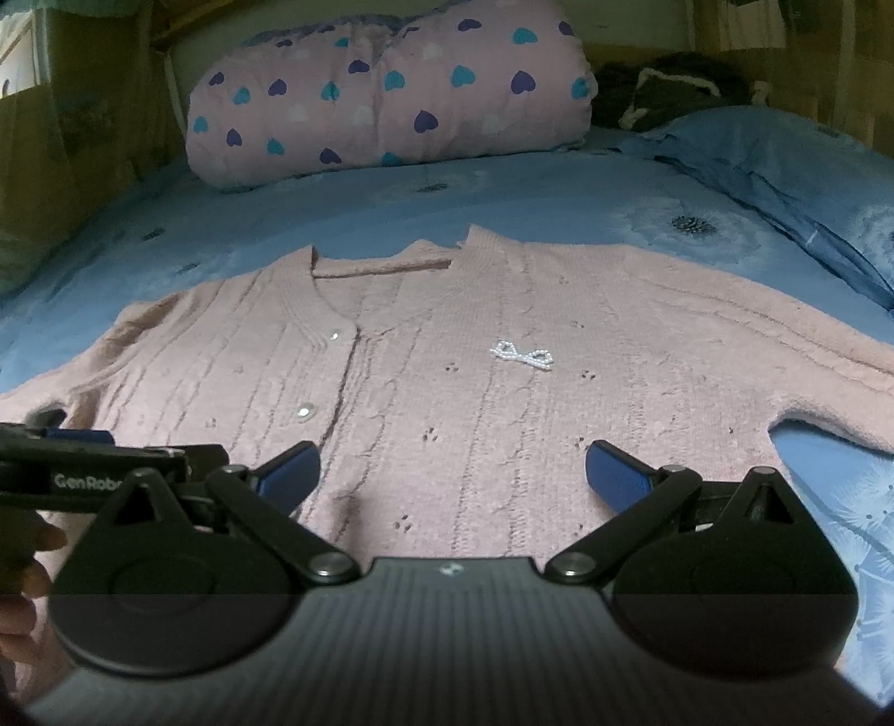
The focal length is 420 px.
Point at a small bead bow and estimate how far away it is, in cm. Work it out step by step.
Location: (511, 353)
Endpoints: (492, 347), (552, 362)
Apparent span = sqrt((552 - 492)^2 + (362 - 347)^2) = 62 px
Physical span ≈ 3.5 cm
Depth = focal length * physical span / apparent span = 420 * 3.5 / 62 = 23.7 cm
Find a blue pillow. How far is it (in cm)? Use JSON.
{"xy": [783, 167], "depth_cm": 37.2}
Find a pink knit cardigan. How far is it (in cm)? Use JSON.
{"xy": [503, 402], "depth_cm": 19.9}
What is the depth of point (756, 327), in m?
0.212
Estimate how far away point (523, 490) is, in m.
0.158
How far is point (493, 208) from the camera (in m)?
0.433
